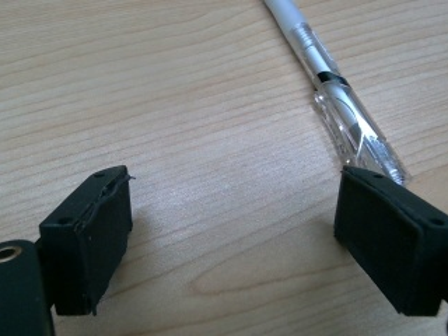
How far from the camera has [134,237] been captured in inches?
4.10

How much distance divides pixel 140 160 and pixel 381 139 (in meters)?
0.09

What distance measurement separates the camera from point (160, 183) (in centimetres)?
11.4

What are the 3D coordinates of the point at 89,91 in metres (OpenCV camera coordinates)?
(-0.061, -0.035, 0.134)

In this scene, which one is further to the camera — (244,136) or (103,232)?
(244,136)

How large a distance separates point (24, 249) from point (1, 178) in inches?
2.72

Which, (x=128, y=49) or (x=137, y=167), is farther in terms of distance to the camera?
(x=128, y=49)

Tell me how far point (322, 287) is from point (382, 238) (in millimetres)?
34

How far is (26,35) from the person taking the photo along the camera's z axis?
15.0 centimetres

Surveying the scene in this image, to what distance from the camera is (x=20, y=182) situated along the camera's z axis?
4.35 inches

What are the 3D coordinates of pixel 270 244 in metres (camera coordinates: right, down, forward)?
(0.016, 0.026, 0.106)

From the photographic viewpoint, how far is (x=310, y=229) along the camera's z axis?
0.359 feet

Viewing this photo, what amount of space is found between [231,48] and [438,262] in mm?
124

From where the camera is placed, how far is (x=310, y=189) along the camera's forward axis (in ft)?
0.38

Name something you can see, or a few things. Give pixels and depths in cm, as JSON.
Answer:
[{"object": "pen", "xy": [335, 87], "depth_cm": 13.2}]

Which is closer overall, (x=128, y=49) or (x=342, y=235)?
(x=342, y=235)

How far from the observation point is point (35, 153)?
11.7 cm

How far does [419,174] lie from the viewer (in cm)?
12.3
